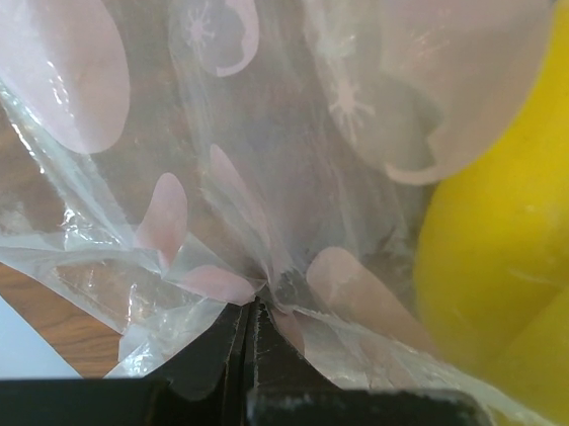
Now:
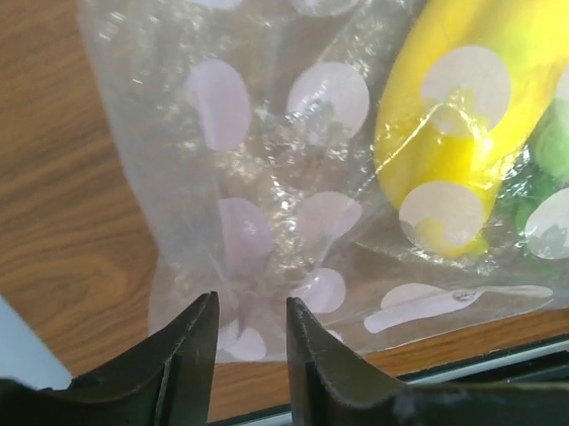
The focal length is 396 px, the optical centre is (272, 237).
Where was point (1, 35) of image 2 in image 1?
out of view
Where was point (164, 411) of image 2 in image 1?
on the gripper
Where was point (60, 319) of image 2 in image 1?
[68, 326]
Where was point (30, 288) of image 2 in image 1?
[27, 286]
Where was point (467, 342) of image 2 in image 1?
out of view
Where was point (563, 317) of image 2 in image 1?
out of view
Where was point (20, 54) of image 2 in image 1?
out of view
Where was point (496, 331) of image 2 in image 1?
out of view
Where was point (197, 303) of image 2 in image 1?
on the gripper
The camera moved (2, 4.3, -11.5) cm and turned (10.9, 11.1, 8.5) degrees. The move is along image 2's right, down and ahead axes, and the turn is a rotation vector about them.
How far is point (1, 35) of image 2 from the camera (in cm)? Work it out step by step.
Match in image 1: out of view, so can't triangulate
Depth ≈ 19.8 cm
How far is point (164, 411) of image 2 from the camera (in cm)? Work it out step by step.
Match in image 1: it moves with the camera, so can't triangulate
Depth ≈ 7.8 cm
